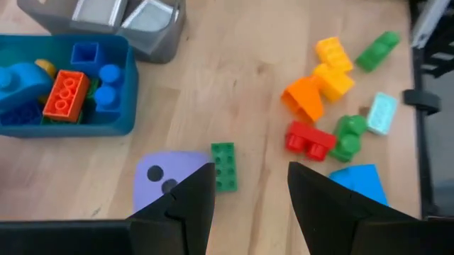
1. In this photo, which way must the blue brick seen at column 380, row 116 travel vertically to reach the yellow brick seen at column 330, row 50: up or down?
up
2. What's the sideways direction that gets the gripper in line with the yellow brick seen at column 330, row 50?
right
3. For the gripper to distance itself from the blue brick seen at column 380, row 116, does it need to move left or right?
left
